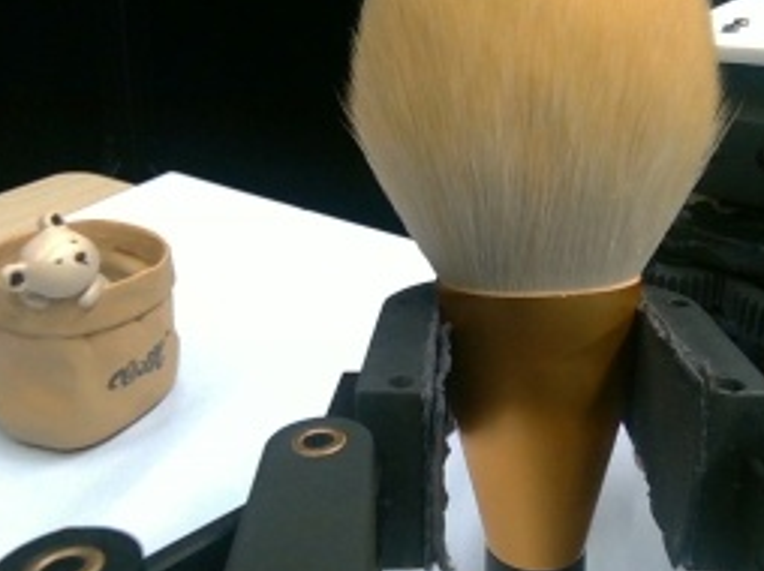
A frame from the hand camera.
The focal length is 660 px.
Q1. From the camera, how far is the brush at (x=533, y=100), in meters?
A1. Roughly 0.067 meters

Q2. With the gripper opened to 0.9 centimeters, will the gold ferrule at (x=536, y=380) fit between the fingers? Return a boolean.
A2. False

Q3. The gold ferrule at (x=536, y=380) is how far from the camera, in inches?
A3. Roughly 3.3 inches

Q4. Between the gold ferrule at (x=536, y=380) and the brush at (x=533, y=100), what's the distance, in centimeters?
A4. Roughly 3.5 centimeters

